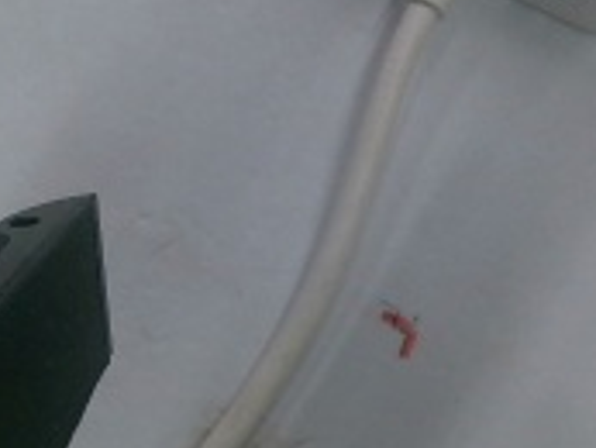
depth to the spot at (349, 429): 169 mm
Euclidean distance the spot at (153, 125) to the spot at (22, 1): 46 mm
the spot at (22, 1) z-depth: 185 mm
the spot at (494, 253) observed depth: 171 mm
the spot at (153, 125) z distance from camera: 179 mm
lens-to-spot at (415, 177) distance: 174 mm
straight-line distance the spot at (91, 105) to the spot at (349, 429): 98 mm
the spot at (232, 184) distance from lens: 177 mm
